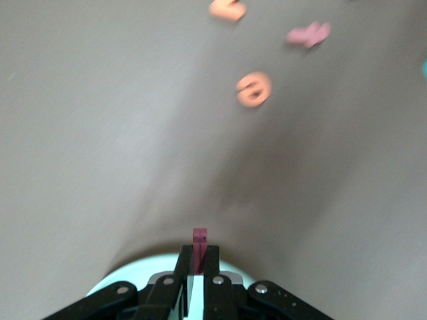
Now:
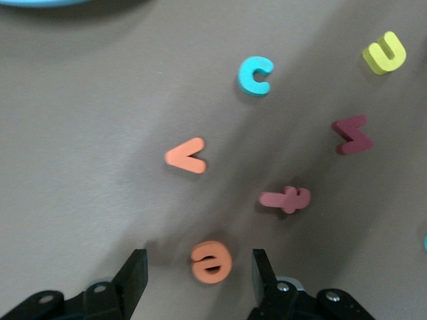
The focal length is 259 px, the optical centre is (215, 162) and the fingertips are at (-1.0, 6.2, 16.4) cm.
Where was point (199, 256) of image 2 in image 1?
[242, 85]
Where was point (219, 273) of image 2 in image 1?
[261, 95]
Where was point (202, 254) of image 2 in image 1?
[246, 81]
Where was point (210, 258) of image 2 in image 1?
[253, 85]
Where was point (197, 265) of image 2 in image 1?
[242, 93]
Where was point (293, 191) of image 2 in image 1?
[316, 24]
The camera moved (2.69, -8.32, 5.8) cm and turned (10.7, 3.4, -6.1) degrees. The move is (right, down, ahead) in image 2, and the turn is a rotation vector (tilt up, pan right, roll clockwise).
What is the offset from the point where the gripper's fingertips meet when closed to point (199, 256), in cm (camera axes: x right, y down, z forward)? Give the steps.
Same point in image 1: (242, 85)
Lens distortion: small
Without the rotation = (242, 85) rotated by (-10.7, -3.4, 6.1) degrees = (231, 138)
Disparity in y = 138 - 256 = -118 px
Pixels from centre = 138 - 162 = -24 px
Depth = (focal length * move down - pixels from centre * move ahead) / disparity = (259 * (-8.32) - (-24) * 5.8) / (-118) = (-2154.88 - (-139.2)) / (-118) = -2015.68 / (-118) = 17.1 cm
Right of the camera = (x - centre x) * depth / focal length = (199 - 215) * 17.1 / 259 = -1.1 cm
Down from the camera = (y - centre y) * depth / focal length = (256 - 162) * 17.1 / 259 = 6.2 cm
From the fingertips = (right, down, depth) - fingertips = (-1.1, 6.2, 17.1) - (-1.0, 6.2, 16.4) = (-0.1, 0.0, 0.7) cm
Between the fingers? maybe
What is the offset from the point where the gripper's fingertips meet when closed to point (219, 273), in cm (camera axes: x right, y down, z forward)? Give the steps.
Same point in image 1: (261, 95)
Lens distortion: small
Without the rotation = (261, 95) rotated by (-10.7, -3.4, 6.1) degrees = (248, 149)
Disparity in y = 149 - 273 = -124 px
Pixels from centre = 149 - 162 = -13 px
Depth = (focal length * move down - pixels from centre * move ahead) / disparity = (259 * (-8.32) - (-13) * 5.8) / (-124) = (-2154.88 - (-75.4)) / (-124) = -2079.48 / (-124) = 16.8 cm
Right of the camera = (x - centre x) * depth / focal length = (219 - 215) * 16.8 / 259 = 0.3 cm
Down from the camera = (y - centre y) * depth / focal length = (273 - 162) * 16.8 / 259 = 7.2 cm
From the fingertips = (right, down, depth) - fingertips = (0.3, 7.2, 16.8) - (-1.0, 6.2, 16.4) = (1.3, 1.0, 0.4) cm
Between the fingers? maybe
